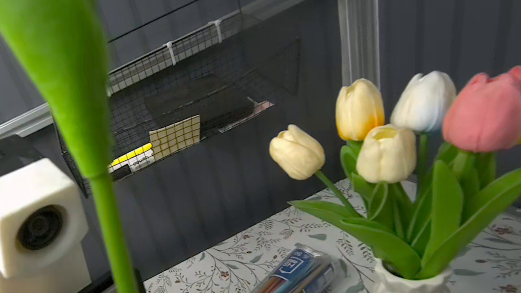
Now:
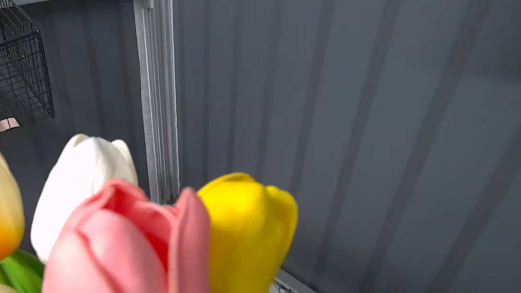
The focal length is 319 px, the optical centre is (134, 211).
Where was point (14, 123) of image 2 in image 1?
[270, 104]
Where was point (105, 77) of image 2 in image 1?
[311, 62]
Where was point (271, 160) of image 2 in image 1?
hidden
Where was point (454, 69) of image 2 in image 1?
out of view
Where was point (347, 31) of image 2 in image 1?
out of view
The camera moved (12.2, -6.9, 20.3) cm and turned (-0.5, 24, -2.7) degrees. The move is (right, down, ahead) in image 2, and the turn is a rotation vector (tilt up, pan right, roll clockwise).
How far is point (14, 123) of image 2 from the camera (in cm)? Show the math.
Match in image 1: (270, 104)
Lens distortion: small, but non-square pixels can throw off triangulation
Depth: about 33.0 cm
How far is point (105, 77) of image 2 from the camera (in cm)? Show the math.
Match in image 1: (311, 62)
Lens distortion: small, but non-square pixels can throw off triangulation
Depth: about 50.1 cm
